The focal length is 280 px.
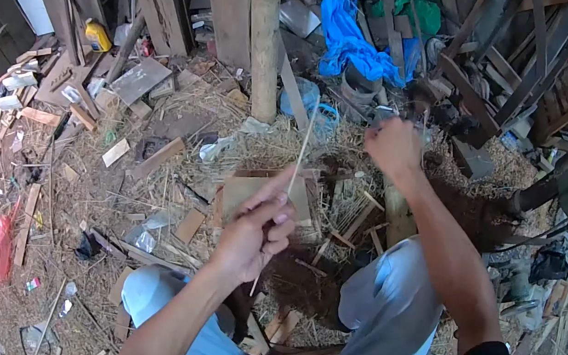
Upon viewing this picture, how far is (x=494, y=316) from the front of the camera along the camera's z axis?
25.9 centimetres

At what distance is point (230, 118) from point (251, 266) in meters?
0.795

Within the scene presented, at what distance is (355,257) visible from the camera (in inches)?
31.43

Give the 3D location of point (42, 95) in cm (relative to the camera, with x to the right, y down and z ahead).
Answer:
(-132.1, -37.1, 106.6)

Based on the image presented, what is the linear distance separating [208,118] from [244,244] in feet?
2.762

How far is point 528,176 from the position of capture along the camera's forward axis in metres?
0.877

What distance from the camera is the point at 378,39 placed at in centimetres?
105.8

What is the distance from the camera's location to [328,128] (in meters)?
0.945

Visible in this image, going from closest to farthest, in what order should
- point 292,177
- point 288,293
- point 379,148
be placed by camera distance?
point 292,177, point 379,148, point 288,293

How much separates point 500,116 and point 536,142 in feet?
2.423

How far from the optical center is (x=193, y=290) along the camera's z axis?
29.7 centimetres

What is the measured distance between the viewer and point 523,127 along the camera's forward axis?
970mm

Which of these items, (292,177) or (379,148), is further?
(379,148)

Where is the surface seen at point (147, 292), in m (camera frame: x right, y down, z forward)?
(-0.186, 0.168, 0.338)

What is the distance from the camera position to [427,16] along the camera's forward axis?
865mm

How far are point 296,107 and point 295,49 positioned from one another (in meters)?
0.298

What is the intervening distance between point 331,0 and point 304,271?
0.881m

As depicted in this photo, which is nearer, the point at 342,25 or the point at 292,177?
the point at 292,177

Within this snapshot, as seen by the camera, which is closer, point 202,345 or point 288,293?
point 202,345

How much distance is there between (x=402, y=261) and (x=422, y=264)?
38 mm

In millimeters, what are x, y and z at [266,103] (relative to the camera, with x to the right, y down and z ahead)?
(-60, -246, 922)

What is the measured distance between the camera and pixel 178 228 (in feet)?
2.877

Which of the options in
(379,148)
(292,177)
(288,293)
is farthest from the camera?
(288,293)
